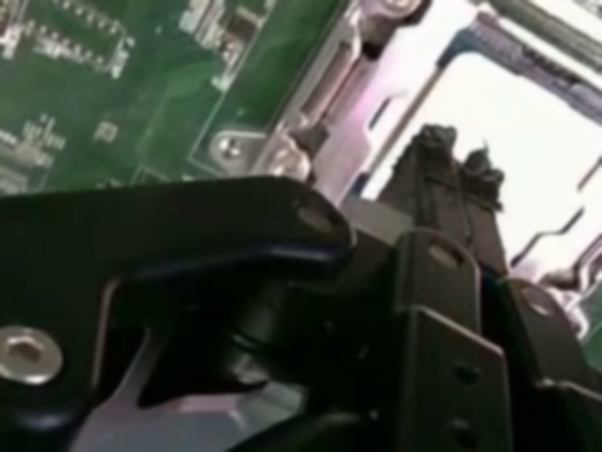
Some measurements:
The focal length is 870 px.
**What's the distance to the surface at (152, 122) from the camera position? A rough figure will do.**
About 19 centimeters.

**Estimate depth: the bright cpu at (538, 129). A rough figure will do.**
About 17 centimeters.

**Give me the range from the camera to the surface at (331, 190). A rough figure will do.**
About 19 centimeters.

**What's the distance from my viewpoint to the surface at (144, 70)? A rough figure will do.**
About 19 centimeters.

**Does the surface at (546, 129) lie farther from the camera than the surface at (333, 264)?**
Yes.

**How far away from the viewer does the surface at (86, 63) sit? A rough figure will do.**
About 19 centimeters.

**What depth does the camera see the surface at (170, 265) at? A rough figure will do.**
About 9 centimeters.

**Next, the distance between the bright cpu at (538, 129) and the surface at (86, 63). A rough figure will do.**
About 10 centimeters.

